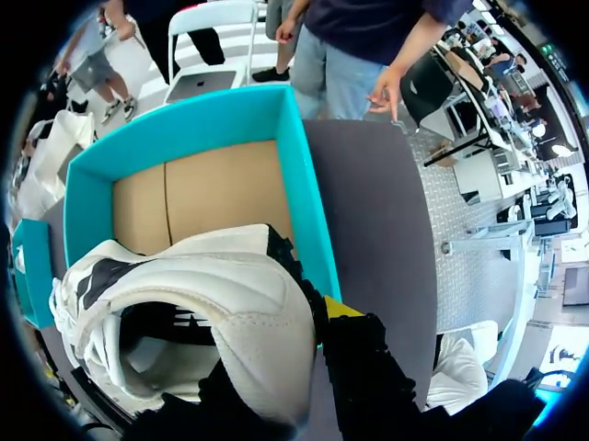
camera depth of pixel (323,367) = 0.304 m
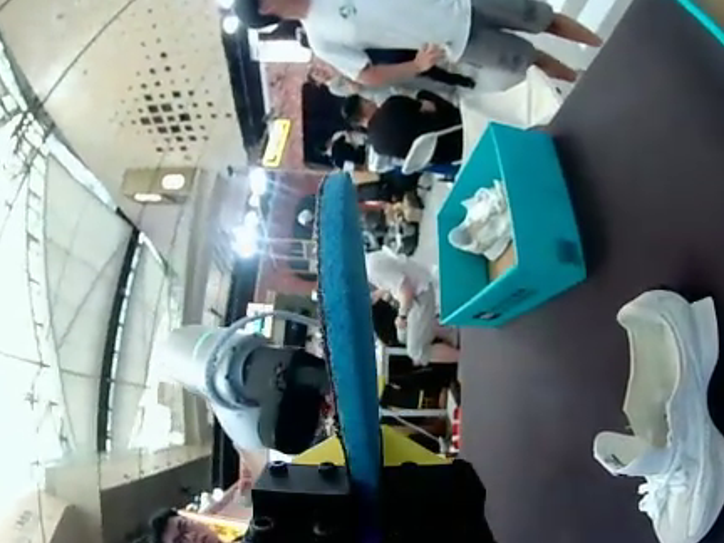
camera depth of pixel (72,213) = 4.117 m
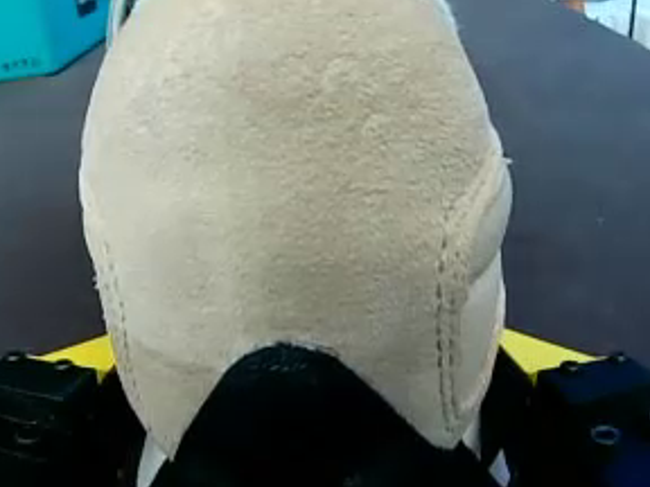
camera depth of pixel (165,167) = 0.059 m
